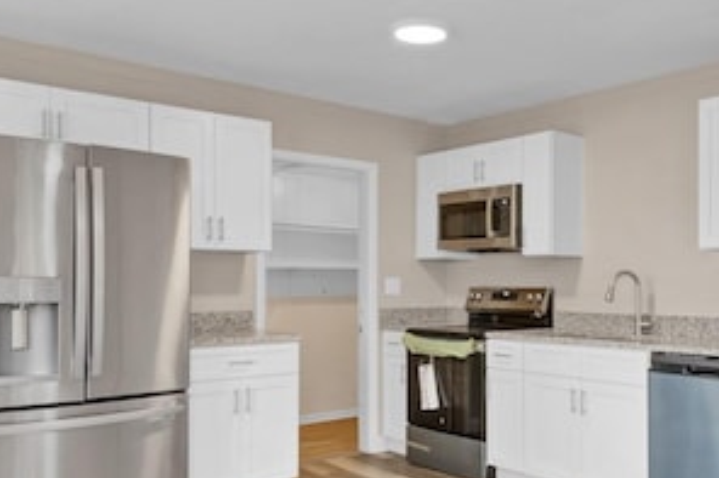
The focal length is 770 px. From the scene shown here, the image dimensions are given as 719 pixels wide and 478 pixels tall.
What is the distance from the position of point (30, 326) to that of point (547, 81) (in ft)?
10.2

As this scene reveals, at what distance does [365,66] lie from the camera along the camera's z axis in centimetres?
445

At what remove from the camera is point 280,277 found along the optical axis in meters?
6.71

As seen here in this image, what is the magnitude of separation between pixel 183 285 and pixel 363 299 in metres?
1.90

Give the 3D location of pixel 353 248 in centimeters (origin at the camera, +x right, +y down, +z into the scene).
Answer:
(-2, 10, 712)

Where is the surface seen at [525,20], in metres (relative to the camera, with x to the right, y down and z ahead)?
(0.79, -1.02, 3.58)

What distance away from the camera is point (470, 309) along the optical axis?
5568 mm

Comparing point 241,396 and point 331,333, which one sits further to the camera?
point 331,333

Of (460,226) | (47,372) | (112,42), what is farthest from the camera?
(460,226)

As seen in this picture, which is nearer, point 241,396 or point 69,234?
point 69,234

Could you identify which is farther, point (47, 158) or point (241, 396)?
point (241, 396)

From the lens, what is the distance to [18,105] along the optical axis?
13.0 feet

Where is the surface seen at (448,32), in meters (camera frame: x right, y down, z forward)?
(0.45, -1.00, 3.79)

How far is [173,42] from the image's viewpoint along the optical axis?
4.16 metres

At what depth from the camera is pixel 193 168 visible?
14.4 ft

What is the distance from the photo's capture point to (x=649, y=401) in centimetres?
362

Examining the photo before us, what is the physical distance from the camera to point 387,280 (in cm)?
556

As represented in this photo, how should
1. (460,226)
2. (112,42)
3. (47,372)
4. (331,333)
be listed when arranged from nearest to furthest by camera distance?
(47,372) → (112,42) → (460,226) → (331,333)

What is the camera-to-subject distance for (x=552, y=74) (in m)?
4.46

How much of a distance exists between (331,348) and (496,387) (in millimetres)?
2465

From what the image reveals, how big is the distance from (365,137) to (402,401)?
189 cm

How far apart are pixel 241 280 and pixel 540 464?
2127mm

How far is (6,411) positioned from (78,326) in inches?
17.4
